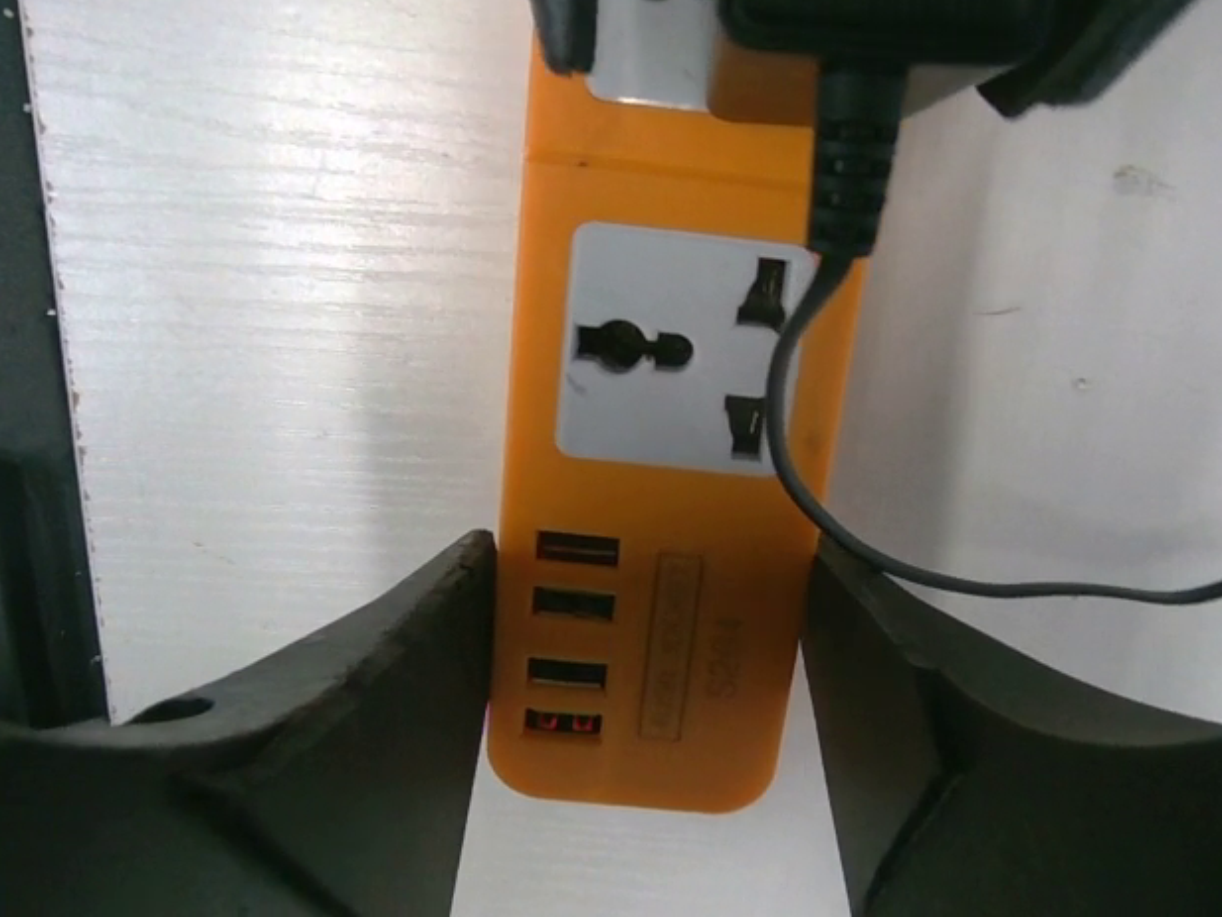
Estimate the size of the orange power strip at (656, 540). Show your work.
Physical span ~ 10.6 cm
Endpoints: (639, 804), (685, 113)
Span in the image = sqrt((685 - 639)**2 + (804 - 113)**2) = 693 px
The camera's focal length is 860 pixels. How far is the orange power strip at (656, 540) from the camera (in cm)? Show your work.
Depth = focal length * physical span / span in the image = 860 * 10.6 / 693 = 13.2 cm
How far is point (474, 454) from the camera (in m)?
0.156
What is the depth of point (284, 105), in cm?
14.1
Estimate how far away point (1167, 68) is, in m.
0.136
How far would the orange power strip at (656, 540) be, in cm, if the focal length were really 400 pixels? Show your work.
Depth = focal length * physical span / span in the image = 400 * 10.6 / 693 = 6.1 cm
